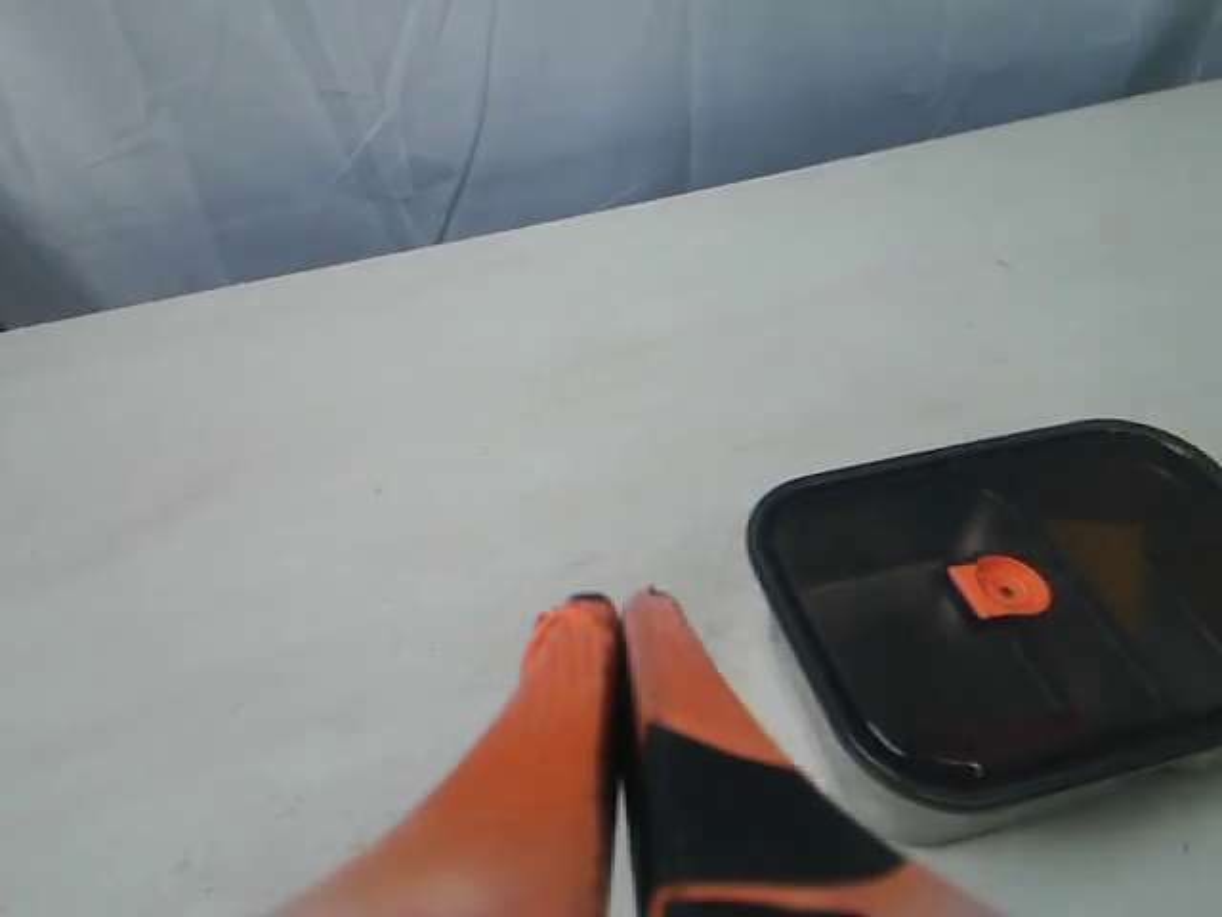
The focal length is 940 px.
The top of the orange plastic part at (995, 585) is 2.7 inches above the table.
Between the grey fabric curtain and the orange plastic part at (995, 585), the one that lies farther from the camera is the grey fabric curtain.
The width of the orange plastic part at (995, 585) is 1.4 inches.
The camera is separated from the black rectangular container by 16.4 inches.
